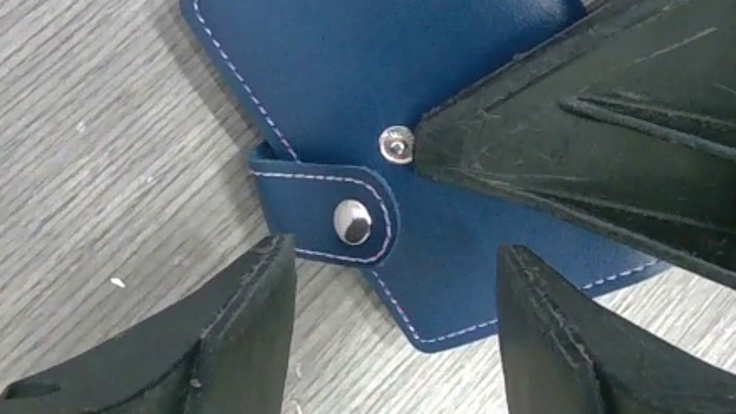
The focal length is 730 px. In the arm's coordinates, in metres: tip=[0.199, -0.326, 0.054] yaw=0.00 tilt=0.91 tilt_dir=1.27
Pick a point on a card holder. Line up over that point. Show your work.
Card holder: pixel (384, 31)
Where the gripper would land: (368, 247)
Offset right in the picture ≈ 0.000 m
Offset up in the picture ≈ 0.047 m
Picture right, in the arm's axes = (cos(yaw), sin(yaw)) = (cos(0.00), sin(0.00)) = (1.000, 0.000)
Picture up, in the arm's axes = (-sin(yaw), cos(yaw)) = (0.000, 1.000)
Move = offset right · picture right + offset up · picture up = 0.000 · (1.000, 0.000) + 0.047 · (0.000, 1.000) = (0.000, 0.047) m
New position = tip + move = (0.199, -0.326) + (0.000, 0.047) = (0.199, -0.279) m
Distance to move = √(0.000² + 0.047²) = 0.047 m
Lined up to begin with (within 0.02 m)? 0.047 ≥ 0.02, so no
